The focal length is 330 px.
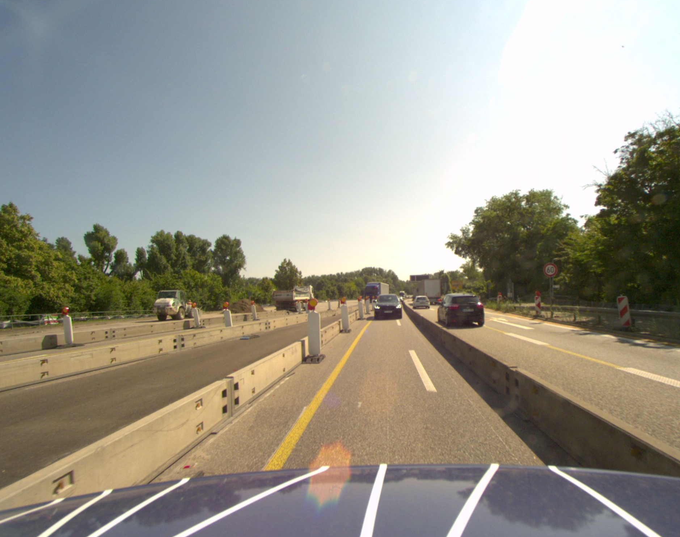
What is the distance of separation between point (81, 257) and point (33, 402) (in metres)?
46.4

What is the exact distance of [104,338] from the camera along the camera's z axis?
51.4ft

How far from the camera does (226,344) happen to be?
13.4 m

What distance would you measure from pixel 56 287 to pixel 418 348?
1390 inches

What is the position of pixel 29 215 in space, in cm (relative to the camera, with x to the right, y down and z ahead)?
(-2668, -437, 3372)

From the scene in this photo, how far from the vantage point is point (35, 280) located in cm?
3150

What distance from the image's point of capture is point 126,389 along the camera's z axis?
7.09m

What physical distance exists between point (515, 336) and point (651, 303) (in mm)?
10574

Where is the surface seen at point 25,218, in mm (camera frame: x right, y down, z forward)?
(-26450, -4046, 33013)

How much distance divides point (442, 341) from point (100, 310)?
4113 cm

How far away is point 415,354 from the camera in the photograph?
9037mm

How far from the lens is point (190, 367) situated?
9029 millimetres

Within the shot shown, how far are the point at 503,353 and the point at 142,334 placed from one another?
55.1ft

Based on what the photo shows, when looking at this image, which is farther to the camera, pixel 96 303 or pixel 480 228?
pixel 480 228

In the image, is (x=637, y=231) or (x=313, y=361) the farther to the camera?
(x=637, y=231)

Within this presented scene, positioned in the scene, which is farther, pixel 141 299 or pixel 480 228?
pixel 480 228

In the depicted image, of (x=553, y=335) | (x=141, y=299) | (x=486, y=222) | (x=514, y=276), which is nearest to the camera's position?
(x=553, y=335)

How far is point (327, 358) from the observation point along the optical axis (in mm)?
8951

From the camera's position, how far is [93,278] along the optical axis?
4133 centimetres

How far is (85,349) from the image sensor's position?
14.1 meters

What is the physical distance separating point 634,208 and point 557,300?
2056 cm

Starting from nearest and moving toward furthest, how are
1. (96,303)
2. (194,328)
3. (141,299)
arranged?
(194,328), (96,303), (141,299)

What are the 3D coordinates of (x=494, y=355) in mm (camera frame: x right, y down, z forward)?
(4268, 2382, 8309)
